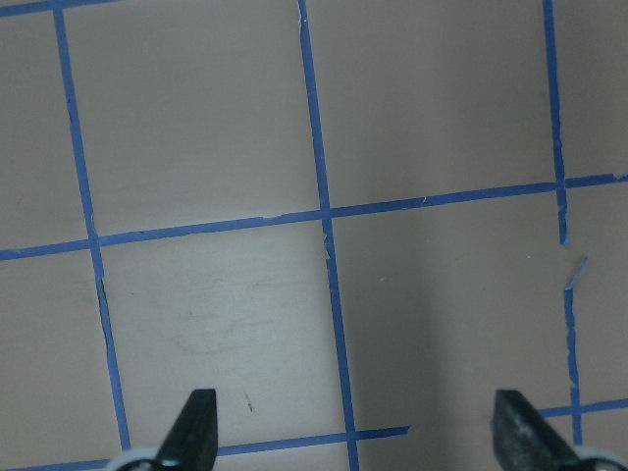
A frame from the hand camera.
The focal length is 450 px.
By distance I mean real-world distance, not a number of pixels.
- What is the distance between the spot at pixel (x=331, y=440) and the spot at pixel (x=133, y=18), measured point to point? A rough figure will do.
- 48 cm or so.
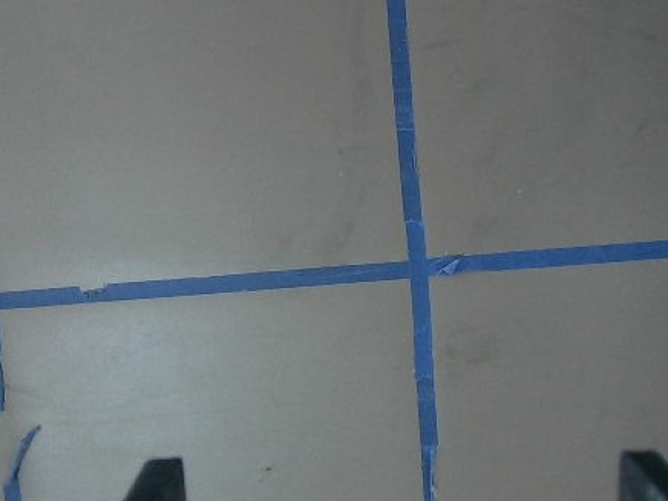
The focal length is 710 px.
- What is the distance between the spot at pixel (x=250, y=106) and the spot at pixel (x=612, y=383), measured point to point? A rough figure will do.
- 25 cm or so.
